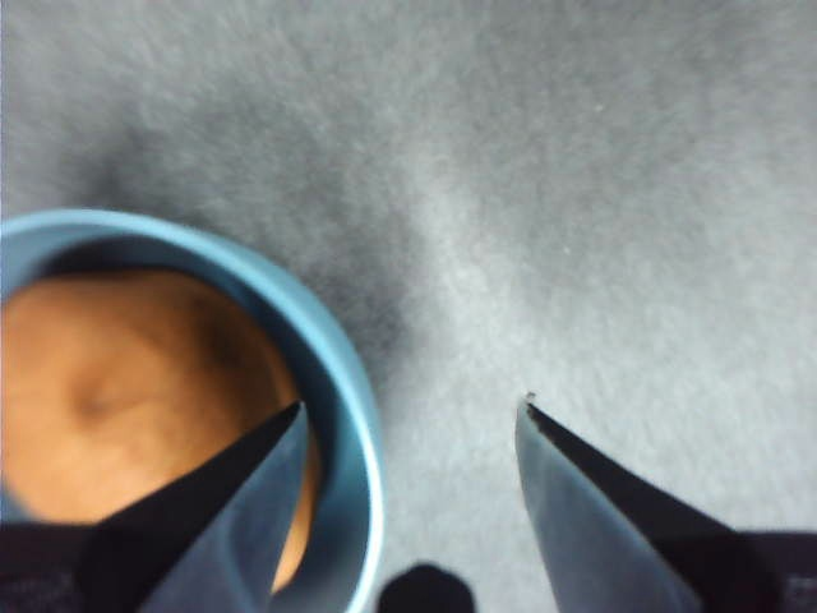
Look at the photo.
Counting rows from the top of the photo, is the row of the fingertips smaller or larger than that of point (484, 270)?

Larger.

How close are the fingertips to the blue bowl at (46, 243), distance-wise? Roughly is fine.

~9 centimeters.

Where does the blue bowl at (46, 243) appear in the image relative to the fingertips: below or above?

Above.

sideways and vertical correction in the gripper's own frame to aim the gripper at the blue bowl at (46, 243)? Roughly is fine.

Left: 8 centimeters and up: 4 centimeters.

